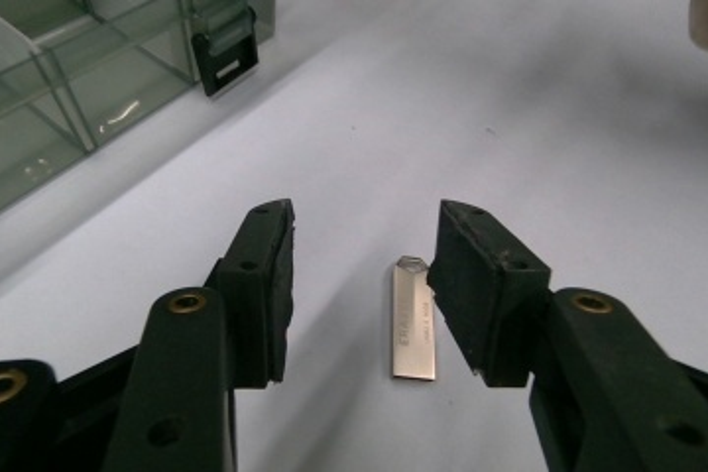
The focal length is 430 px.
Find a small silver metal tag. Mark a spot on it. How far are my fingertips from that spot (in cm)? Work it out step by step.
Where the fingertips would meet: pixel (376, 243), depth ≈ 11.2 cm
Small silver metal tag: pixel (415, 354), depth ≈ 12.3 cm
Forward = object depth - fingertip depth = 12.3 - 11.2 = 1.1 cm
Right of the fingertips ≈ 1.3 cm
Down from the fingertips ≈ 3.2 cm
Distance = sqrt(forward^2 + right^2 + down^2) = sqrt(1.1^2 + 1.3^2 + 3.2^2) = 3.6 cm
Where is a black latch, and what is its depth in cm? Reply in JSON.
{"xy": [223, 46], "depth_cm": 15.3}
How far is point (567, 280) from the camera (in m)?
0.15
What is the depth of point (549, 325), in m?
0.07
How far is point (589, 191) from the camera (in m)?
0.17
